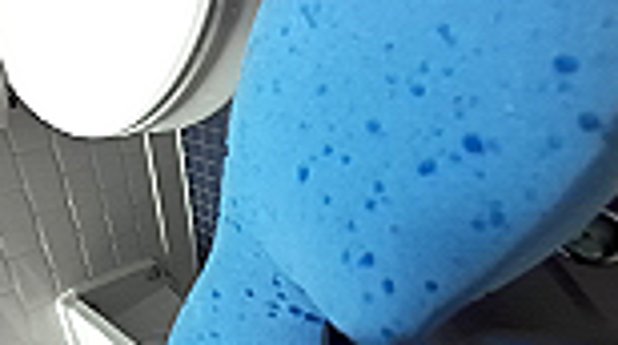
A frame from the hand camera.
The spot at column 78, row 222 is at a depth of 89.8 centimetres.
The spot at column 154, row 318 and the spot at column 2, row 198 differ in depth, and the closer of them is the spot at column 2, row 198.
Of the pair the spot at column 26, row 254 and the spot at column 158, row 210, the one farther out is the spot at column 158, row 210.
From the viewpoint of this photo, the spot at column 118, row 246 is 101.2 centimetres away.
The depth of the spot at column 98, row 154 is 90.2 centimetres.
Measured in 3D, the distance from the spot at column 154, row 318 to the spot at column 26, row 254 is 39.1 centimetres.
Between the spot at column 158, row 210 and the spot at column 78, row 222, the distance is 23.9 centimetres.
